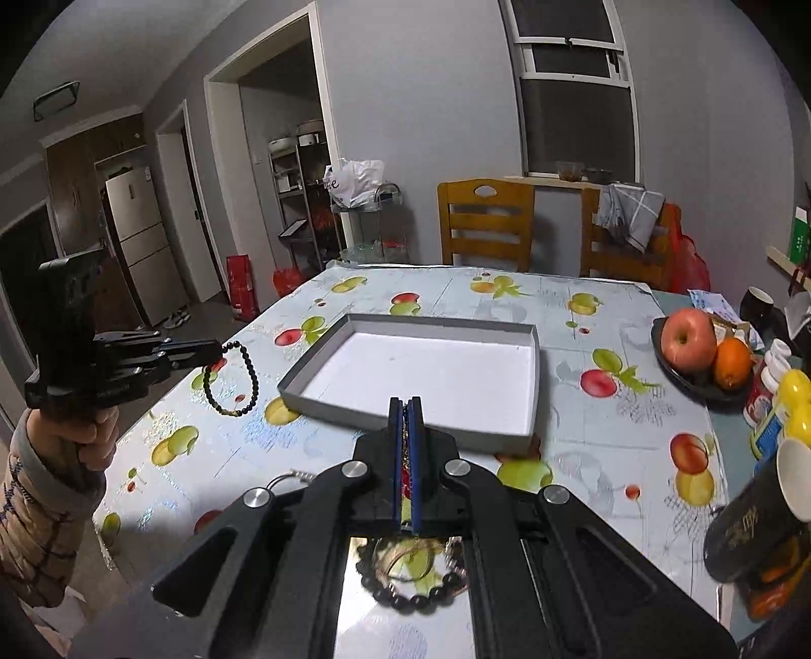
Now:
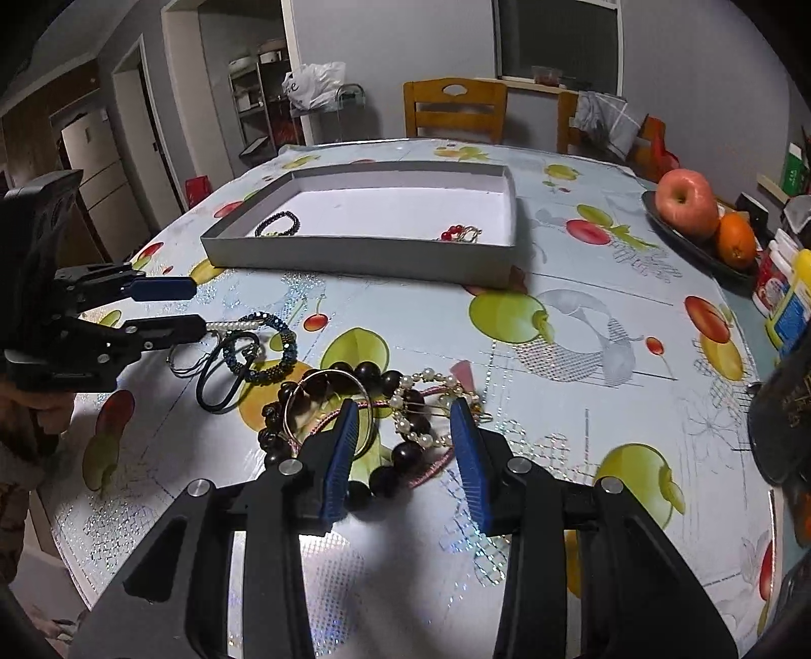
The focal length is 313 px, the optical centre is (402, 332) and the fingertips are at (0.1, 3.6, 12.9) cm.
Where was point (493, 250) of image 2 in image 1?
[518, 438]
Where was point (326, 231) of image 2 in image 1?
[382, 389]
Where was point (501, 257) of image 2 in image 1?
[524, 440]
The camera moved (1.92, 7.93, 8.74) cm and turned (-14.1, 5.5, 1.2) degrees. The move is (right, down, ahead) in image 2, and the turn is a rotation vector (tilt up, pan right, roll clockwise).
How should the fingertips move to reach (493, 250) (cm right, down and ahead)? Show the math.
Match in image 1: (518, 438)
Lens distortion: too large to triangulate
Estimated depth: about 19.3 cm
Right of the camera: about 5.9 cm
Down from the camera: about -5.4 cm
From the fingertips = (right, down, depth) - fingertips = (5.9, -5.4, 19.3) - (0.1, 3.6, 12.9) = (5.8, -9.0, 6.4) cm
If I closed now, would that point be between the fingertips? no
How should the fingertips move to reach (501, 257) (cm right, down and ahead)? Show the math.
Match in image 1: (524, 440)
Lens distortion: too large to triangulate
Estimated depth: about 19.6 cm
Right of the camera: about 6.6 cm
Down from the camera: about -5.0 cm
From the fingertips = (right, down, depth) - fingertips = (6.6, -5.0, 19.6) - (0.1, 3.6, 12.9) = (6.5, -8.6, 6.7) cm
If I closed now, would that point be between the fingertips? no
